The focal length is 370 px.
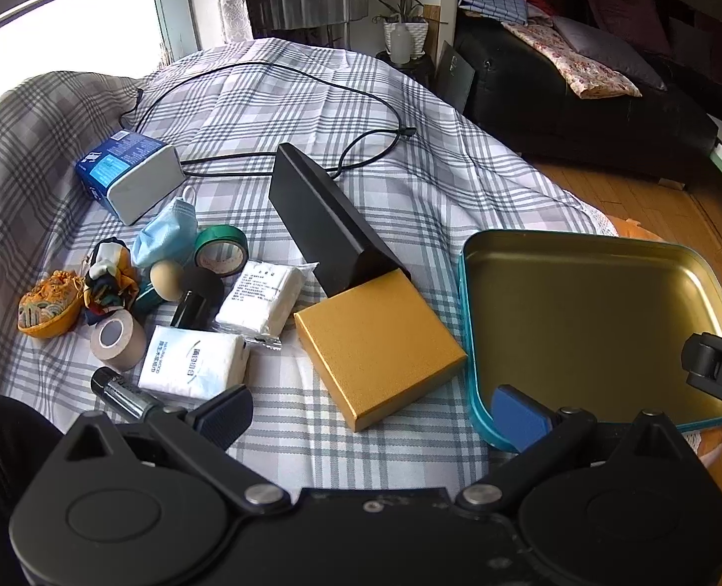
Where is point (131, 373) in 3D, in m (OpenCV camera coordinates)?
(-0.190, 0.065, 0.262)

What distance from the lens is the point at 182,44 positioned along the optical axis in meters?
1.04

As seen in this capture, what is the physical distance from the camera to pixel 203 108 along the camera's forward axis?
520 millimetres

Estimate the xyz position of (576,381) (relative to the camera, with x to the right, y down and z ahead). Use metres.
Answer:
(0.174, 0.071, 0.260)

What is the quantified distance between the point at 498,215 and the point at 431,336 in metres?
0.23

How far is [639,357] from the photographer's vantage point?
26.5cm

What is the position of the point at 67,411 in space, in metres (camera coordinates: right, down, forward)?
(-0.254, 0.100, 0.234)

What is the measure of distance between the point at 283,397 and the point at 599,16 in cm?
239.4

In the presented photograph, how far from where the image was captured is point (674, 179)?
1.00 m

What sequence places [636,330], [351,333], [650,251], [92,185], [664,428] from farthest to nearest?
[92,185] → [650,251] → [636,330] → [351,333] → [664,428]

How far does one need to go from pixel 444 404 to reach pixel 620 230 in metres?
0.30

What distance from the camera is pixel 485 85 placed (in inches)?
33.48

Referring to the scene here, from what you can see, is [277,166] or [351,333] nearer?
[351,333]

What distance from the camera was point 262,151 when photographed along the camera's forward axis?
1.418ft

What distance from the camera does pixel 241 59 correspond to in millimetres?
577

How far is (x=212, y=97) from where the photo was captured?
527 millimetres

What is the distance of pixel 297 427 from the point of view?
0.780ft

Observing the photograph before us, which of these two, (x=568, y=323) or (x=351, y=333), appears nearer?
(x=351, y=333)

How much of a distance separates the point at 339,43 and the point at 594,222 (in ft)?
2.79

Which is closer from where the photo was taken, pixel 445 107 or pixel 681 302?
pixel 681 302

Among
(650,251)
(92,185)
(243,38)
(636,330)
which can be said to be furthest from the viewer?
(243,38)

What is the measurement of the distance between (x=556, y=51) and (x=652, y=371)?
1.00 m

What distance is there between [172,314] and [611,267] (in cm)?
42.8
